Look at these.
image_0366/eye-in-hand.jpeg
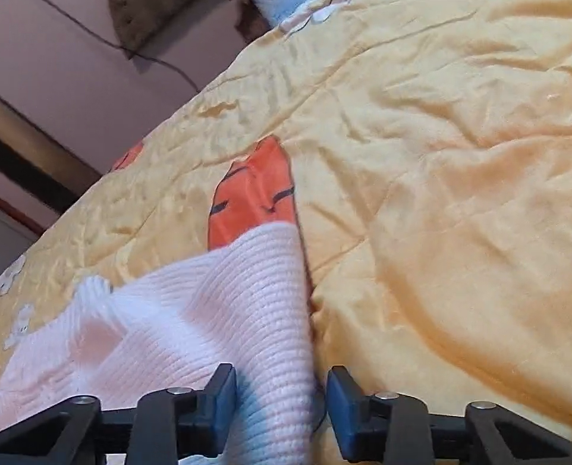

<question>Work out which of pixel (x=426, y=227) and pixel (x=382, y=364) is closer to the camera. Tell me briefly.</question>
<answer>Should be pixel (x=382, y=364).</answer>
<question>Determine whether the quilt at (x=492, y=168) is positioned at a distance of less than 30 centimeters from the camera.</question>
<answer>yep</answer>
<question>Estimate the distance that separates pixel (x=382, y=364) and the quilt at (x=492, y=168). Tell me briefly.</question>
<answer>They're about 9.1 centimeters apart.</answer>
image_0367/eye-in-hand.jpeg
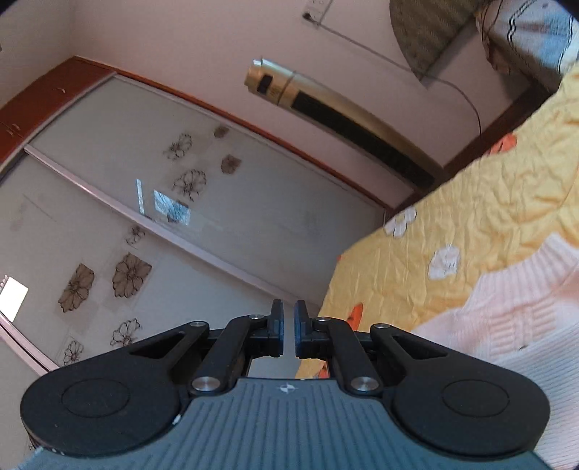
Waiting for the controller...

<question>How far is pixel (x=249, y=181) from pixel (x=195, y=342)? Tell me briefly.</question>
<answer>I'd say 122.9 centimeters.</answer>
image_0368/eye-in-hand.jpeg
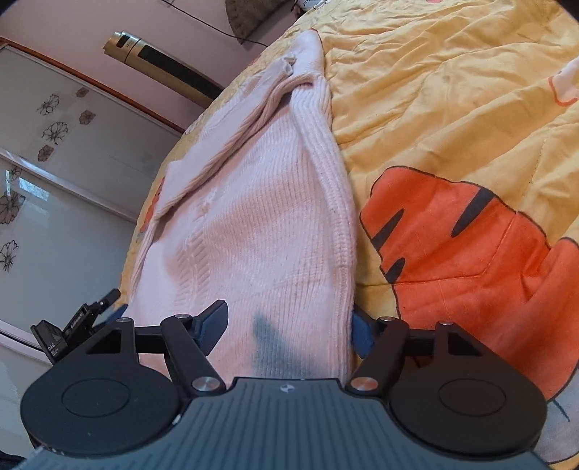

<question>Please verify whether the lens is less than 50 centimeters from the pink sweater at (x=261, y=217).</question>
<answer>yep</answer>
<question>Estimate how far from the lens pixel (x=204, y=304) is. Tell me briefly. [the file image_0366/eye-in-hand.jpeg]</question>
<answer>About 19.2 centimeters from the camera.</answer>
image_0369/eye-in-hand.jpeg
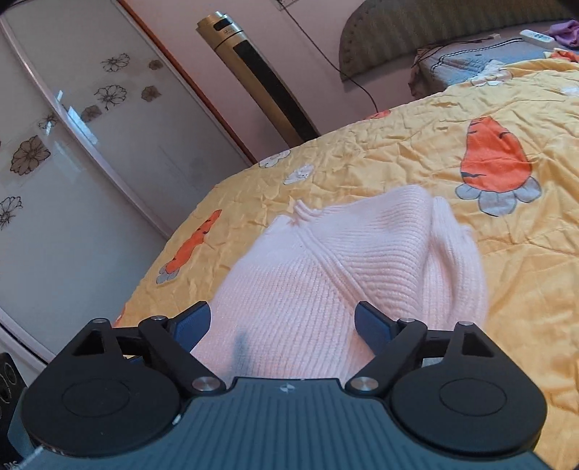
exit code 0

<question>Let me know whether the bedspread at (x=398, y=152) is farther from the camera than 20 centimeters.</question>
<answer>yep</answer>
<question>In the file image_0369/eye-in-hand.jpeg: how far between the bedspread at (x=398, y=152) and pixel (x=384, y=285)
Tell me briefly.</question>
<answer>They're about 29.3 centimeters apart.</answer>
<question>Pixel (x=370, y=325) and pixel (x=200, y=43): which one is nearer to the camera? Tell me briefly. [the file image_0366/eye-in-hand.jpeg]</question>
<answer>That's pixel (x=370, y=325).</answer>
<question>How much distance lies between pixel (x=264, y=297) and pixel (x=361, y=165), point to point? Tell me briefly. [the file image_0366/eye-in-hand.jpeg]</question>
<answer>The distance is about 8.9 centimeters.</answer>
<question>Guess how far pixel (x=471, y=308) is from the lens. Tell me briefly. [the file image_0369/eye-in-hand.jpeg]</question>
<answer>Its depth is about 11.6 centimeters.</answer>
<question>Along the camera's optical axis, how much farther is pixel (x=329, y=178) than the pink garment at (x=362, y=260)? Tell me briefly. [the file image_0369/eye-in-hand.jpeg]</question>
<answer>Around 25.0 centimeters deeper.</answer>
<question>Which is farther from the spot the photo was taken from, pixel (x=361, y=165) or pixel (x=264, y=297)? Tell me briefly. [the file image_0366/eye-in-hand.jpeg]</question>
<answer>Pixel (x=361, y=165) is the more distant one.</answer>
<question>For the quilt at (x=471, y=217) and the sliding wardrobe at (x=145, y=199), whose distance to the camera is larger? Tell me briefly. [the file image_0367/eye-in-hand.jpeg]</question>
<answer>The sliding wardrobe sits farther back.</answer>
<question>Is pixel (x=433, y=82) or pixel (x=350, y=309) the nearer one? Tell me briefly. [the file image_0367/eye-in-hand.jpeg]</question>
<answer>Should be pixel (x=350, y=309).</answer>
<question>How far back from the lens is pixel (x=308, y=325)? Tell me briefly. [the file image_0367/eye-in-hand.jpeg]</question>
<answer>Estimated at 9.9 centimeters.</answer>
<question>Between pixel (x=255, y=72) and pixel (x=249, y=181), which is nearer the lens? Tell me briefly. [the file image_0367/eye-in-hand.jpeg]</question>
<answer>Pixel (x=255, y=72) is the nearer one.</answer>
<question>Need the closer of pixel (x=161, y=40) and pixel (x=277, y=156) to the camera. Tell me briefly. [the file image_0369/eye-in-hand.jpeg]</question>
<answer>It looks like pixel (x=277, y=156) is nearer.</answer>
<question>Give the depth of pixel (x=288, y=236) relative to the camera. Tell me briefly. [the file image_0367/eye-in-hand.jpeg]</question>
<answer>The depth is 120.4 centimeters.</answer>
